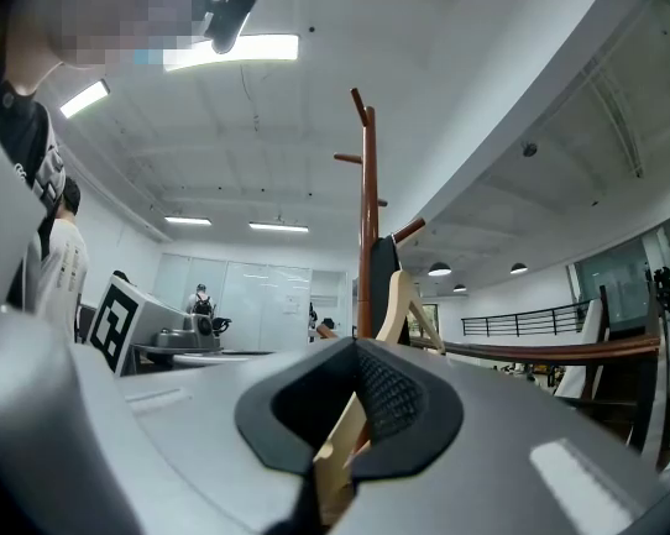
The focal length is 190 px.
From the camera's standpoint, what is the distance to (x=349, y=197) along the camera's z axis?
367.9cm

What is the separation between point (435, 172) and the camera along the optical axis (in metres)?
1.280

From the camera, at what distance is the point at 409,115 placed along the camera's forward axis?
70.55 inches

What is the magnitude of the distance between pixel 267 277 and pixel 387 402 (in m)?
4.623

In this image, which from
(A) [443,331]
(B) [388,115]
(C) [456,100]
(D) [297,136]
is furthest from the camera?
(A) [443,331]

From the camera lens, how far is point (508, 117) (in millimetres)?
539

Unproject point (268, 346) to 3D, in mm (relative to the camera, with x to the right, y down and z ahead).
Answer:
(-1469, 1748, 3954)

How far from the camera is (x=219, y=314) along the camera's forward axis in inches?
159.68

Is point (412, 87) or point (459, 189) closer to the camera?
point (459, 189)

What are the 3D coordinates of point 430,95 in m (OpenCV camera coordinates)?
(0.936, -1.740, 1.282)

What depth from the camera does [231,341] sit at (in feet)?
12.798

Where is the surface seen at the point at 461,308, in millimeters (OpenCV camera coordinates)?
(4841, 1686, 6242)

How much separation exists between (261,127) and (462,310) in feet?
26.722

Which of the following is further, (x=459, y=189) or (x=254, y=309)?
(x=254, y=309)

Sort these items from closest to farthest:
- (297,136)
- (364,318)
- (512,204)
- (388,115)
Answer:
(364,318), (388,115), (297,136), (512,204)

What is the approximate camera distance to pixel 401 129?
6.667ft

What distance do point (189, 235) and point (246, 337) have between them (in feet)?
10.654

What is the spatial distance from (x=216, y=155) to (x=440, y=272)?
4751 millimetres

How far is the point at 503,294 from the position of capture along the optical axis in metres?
4.322

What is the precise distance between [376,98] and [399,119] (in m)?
0.428

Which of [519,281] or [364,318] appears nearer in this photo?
[364,318]

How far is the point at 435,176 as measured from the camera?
128.4cm

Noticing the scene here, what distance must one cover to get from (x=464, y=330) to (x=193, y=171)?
9.497 m
